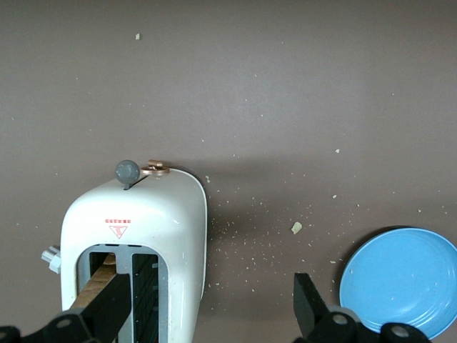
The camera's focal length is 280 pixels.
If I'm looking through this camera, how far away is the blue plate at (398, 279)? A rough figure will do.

440 mm

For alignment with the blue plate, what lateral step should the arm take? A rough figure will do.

right 280 mm

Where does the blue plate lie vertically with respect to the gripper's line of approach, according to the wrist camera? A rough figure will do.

down 129 mm

